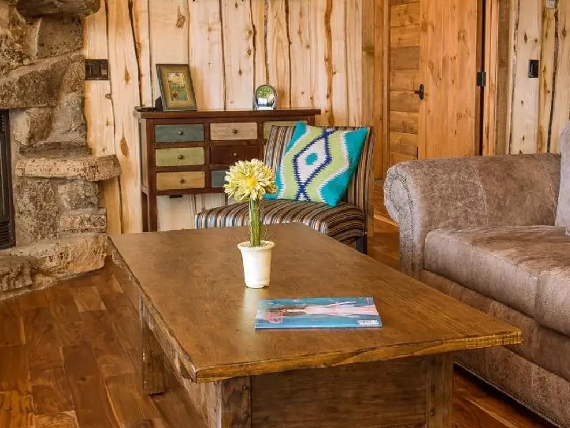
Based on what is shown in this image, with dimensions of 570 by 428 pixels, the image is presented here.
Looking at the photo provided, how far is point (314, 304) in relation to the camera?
2089 millimetres

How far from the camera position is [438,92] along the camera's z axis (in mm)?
6653

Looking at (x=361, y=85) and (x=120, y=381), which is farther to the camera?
(x=361, y=85)

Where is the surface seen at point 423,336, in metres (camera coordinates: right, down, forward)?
(0.29, 0.25, 1.86)

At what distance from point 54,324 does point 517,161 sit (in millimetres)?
2037

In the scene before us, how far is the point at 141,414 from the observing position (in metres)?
2.84

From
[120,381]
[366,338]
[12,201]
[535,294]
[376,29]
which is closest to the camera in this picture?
[366,338]

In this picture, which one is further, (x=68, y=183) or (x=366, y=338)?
(x=68, y=183)

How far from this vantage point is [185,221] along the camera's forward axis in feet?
17.6

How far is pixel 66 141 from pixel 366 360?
11.4 ft

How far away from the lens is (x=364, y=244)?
407 cm

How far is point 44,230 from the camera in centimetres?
481

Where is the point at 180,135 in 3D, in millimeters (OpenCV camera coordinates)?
(-552, -421, 4892)

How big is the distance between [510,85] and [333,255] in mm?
3581

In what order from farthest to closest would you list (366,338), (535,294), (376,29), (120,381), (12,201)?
(376,29)
(12,201)
(120,381)
(535,294)
(366,338)

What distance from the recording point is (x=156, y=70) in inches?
202

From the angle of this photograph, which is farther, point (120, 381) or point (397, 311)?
point (120, 381)

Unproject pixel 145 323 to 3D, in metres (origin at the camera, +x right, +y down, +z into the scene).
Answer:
(-0.45, 0.35, 2.97)

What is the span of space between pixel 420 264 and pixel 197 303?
1.42 m

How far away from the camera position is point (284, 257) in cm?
269

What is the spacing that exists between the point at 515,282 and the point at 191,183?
8.29ft

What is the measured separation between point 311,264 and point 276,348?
789 millimetres

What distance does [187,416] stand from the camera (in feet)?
9.21
